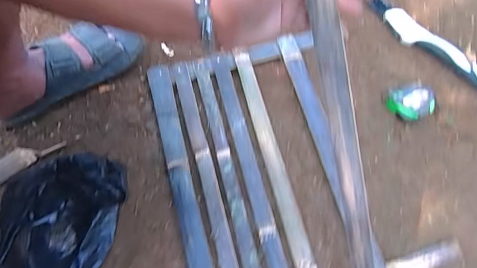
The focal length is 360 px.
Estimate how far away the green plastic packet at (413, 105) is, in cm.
66.4
